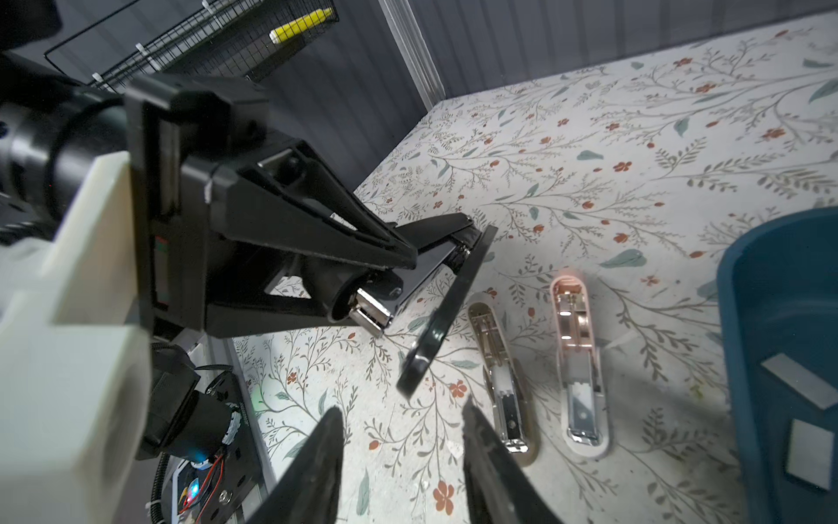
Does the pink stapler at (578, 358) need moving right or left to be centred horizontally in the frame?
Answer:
left
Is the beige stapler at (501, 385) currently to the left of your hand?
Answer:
no
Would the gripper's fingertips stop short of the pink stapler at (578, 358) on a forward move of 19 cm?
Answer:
no
